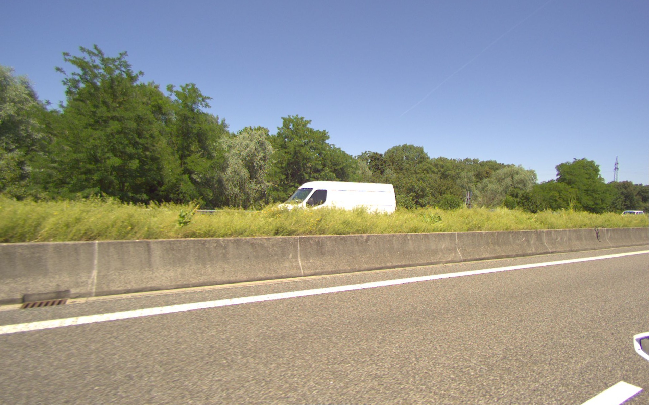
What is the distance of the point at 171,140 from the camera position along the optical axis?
107ft

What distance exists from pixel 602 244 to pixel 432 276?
41.2 ft

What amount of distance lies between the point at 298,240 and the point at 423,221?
4.62 meters

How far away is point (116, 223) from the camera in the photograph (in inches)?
234

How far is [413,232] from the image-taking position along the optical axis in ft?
29.7

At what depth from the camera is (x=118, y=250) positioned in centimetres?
556

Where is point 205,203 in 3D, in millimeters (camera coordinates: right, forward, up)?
(-12776, 34856, 162)

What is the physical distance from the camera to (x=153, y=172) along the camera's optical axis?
27532 mm

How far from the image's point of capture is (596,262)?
9.58m

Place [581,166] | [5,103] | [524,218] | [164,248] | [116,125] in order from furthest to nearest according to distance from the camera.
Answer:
[581,166]
[5,103]
[116,125]
[524,218]
[164,248]

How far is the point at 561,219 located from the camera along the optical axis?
13.7m

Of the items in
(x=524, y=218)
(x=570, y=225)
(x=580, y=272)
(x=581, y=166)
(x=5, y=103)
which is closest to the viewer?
(x=580, y=272)

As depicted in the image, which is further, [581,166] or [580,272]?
[581,166]

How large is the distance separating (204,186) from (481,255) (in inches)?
1118

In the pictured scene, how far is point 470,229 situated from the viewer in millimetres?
10320

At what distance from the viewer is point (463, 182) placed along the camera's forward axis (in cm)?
7062

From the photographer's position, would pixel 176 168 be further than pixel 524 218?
Yes

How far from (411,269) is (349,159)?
28477 mm

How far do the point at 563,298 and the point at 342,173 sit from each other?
3189 cm

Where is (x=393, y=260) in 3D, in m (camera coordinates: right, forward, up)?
(1.67, 8.39, -1.34)

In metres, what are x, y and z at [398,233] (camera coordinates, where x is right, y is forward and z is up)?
(1.88, 8.72, -0.70)

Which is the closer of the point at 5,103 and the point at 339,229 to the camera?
the point at 339,229

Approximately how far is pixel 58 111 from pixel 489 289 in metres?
29.7
